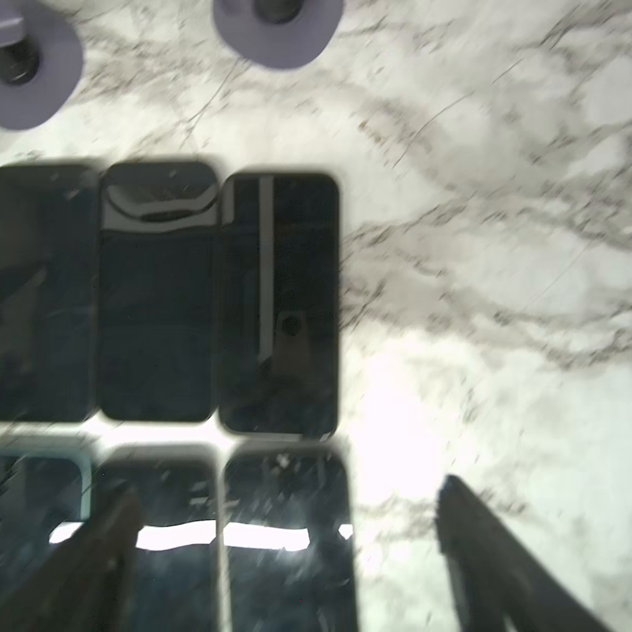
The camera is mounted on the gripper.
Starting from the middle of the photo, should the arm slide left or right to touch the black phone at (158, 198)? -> left
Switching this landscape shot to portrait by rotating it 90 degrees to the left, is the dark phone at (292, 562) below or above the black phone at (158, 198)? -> above
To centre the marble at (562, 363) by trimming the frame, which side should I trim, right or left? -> left
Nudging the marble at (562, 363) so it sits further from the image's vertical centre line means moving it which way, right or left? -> right
